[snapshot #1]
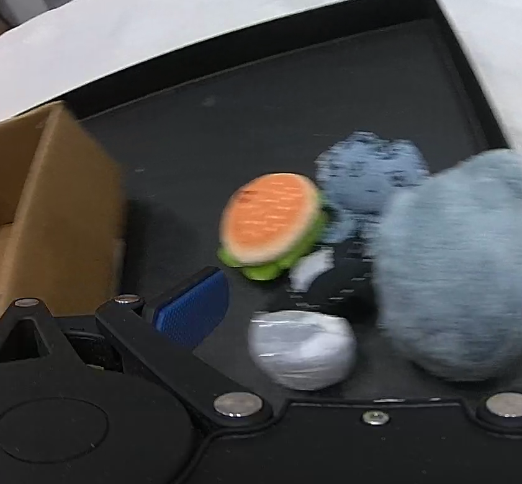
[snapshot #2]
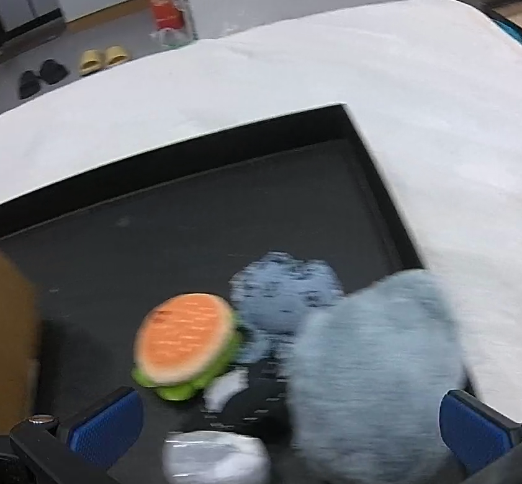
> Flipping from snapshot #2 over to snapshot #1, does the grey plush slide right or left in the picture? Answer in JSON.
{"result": "right"}
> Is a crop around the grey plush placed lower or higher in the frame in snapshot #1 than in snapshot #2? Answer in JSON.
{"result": "higher"}
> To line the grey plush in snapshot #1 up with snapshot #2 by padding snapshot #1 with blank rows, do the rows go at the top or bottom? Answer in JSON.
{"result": "top"}
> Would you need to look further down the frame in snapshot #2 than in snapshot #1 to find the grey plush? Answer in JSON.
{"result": "yes"}
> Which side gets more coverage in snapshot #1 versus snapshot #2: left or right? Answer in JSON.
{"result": "left"}
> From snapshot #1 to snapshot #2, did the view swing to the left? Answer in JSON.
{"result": "no"}
